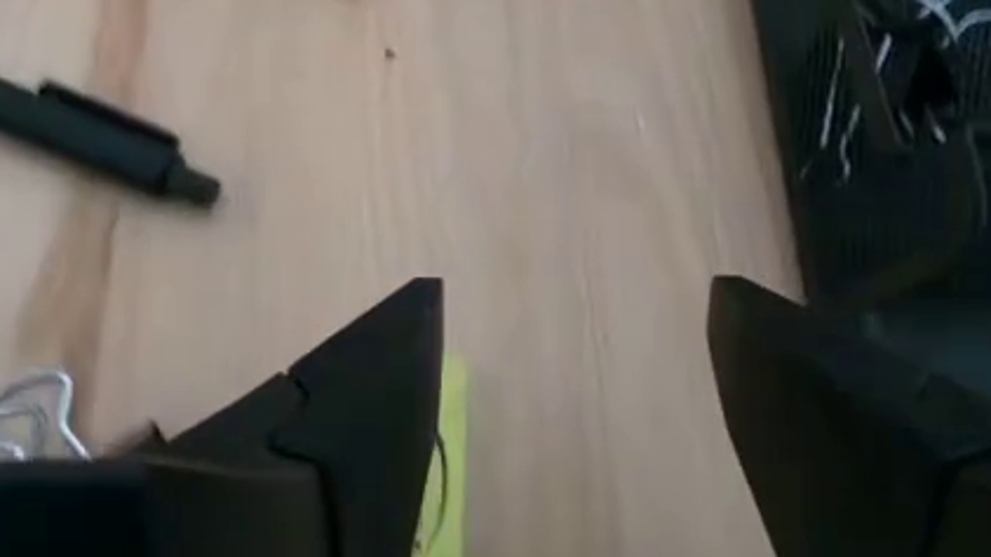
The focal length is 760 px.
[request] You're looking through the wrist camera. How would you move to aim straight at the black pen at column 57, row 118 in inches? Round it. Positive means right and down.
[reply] -4, -1
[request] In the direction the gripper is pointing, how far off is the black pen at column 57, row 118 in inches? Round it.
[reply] 2
